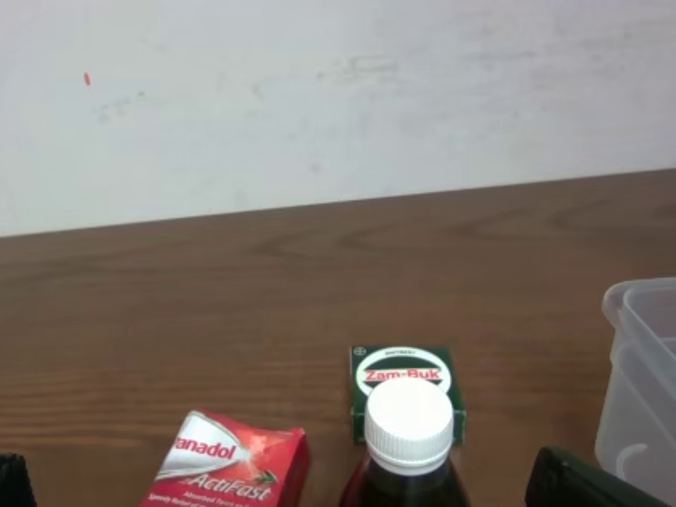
**Question:** Give the horizontal offset in the image from the fingertips to the green Zam-Buk box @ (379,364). Roughly is fine.
**Answer:** 3 inches to the right

**Question:** What's the horizontal offset of the white cap from the tool tip in this view? Roughly is fine.
**Answer:** 2 inches to the right

**Question:** In the direction the gripper is pointing, how far off is the green Zam-Buk box? Roughly is fine.
**Answer:** 8 inches

**Question:** In the direction the gripper is pointing, how far off is the white cap? Roughly is fine.
**Answer:** 3 inches

